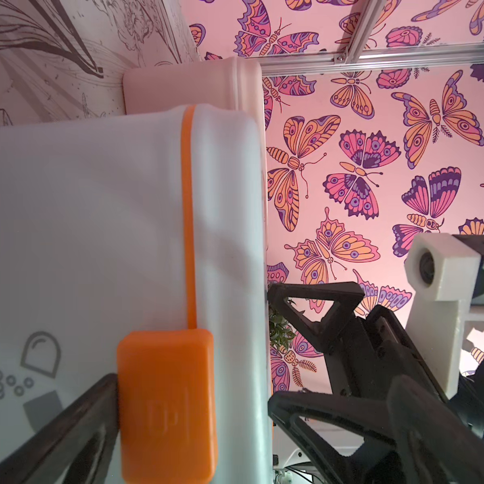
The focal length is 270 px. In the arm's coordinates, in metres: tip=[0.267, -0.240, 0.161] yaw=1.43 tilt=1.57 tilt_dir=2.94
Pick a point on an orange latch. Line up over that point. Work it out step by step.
Orange latch: pixel (165, 402)
Where the gripper would land: (47, 401)
Gap right in the image ≈ -0.013 m (as if seen from straight overhead; perspective puts the point's pixel right of the landing spot)
Gap up in the image ≈ -0.009 m
Image right, in the arm's axes = (cos(yaw), sin(yaw)) = (cos(1.43), sin(1.43)) = (0.140, 0.990)
Image up, in the arm's axes = (-sin(yaw), cos(yaw)) = (-0.990, 0.140)
Move = gap right · image right + gap up · image up = -0.013 · (0.140, 0.990) + (-0.009) · (-0.990, 0.140) = (0.007, -0.014) m
Target = tip + move = (0.267, -0.240) + (0.007, -0.014) = (0.274, -0.254) m
Distance to move = √(0.007² + (-0.014)²) = 0.016 m
Already lined up (within 0.02 m)? 0.016 < 0.02, so yes
